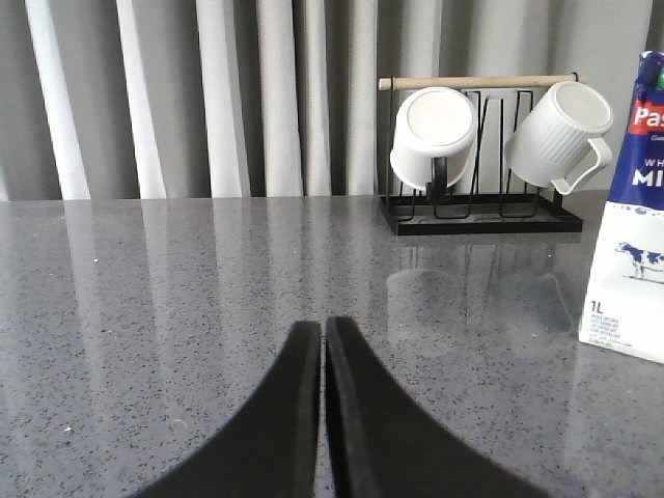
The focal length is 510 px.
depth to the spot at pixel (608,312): 36.7cm.
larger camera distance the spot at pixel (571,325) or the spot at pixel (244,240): The spot at pixel (244,240).
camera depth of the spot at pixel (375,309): 43.2cm.
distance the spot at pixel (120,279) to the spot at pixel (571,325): 40.4cm.
